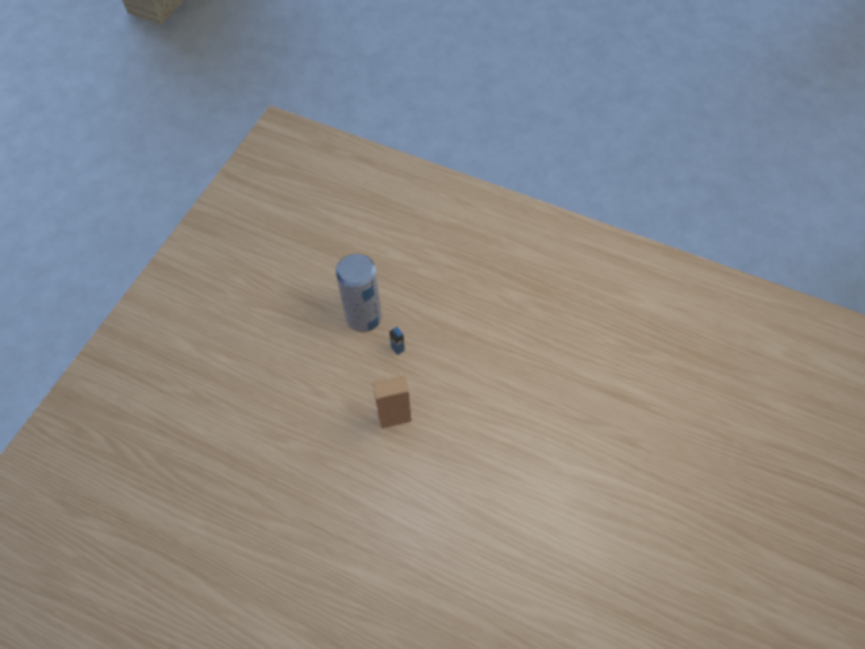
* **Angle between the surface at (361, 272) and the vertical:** 89°
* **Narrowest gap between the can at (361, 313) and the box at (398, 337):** 3.8 cm
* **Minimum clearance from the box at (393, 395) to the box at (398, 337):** 8.0 cm
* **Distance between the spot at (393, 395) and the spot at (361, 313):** 15.6 cm
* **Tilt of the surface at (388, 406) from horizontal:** 90°
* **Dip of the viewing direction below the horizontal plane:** 61°
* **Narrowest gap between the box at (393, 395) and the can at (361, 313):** 12.6 cm
